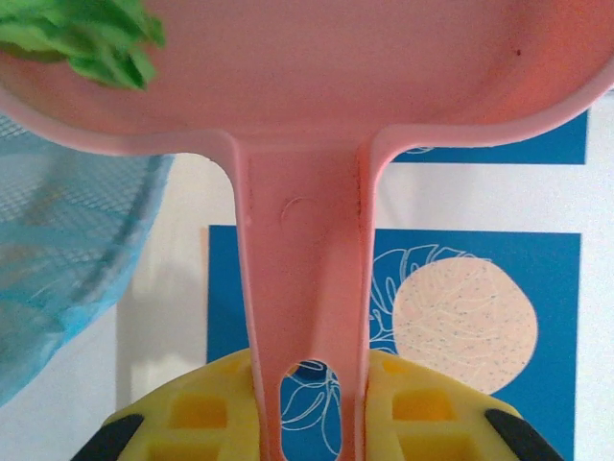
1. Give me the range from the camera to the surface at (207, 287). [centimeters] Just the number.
65.4
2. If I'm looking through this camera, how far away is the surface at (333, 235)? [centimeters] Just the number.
7.4
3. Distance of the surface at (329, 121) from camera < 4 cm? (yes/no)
No.
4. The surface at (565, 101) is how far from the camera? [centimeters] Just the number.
7.0
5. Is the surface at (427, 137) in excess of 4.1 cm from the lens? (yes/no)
Yes.
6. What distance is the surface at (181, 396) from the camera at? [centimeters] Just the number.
7.0
